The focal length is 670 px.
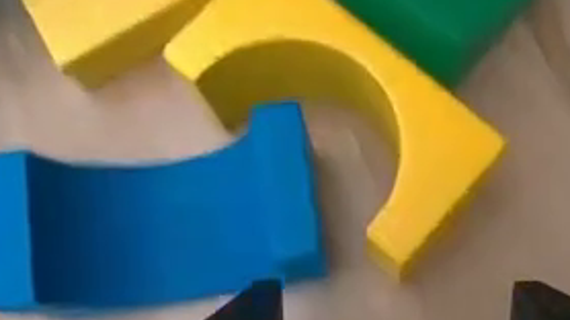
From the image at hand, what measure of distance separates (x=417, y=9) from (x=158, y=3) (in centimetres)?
5.6

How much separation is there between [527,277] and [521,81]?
0.044 meters

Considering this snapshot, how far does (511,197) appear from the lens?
139mm

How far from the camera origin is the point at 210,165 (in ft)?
0.452

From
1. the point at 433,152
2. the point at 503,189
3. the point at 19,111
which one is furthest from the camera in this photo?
the point at 19,111

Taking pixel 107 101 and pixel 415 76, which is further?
pixel 107 101

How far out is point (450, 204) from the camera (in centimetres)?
11.2

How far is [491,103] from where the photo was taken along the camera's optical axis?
0.477ft

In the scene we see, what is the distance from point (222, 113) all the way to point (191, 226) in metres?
0.025

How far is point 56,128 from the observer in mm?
158

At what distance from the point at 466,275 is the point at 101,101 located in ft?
0.299

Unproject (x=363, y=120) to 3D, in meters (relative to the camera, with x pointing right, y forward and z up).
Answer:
(0.018, 0.147, 0.009)

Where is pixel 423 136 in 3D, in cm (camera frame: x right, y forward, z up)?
(2.4, 11.6, 0.4)

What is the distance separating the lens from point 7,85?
16.3 centimetres

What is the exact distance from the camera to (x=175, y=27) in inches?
6.09

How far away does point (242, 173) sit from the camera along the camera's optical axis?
0.133 m

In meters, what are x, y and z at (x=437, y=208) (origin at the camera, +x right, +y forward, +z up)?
(0.026, 0.112, -0.008)

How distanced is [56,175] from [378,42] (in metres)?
0.065

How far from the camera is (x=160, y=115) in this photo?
0.509ft

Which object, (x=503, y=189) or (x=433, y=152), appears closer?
(x=433, y=152)

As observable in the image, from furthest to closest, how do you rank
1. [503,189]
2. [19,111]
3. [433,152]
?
[19,111], [503,189], [433,152]

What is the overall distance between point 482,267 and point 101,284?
77 mm
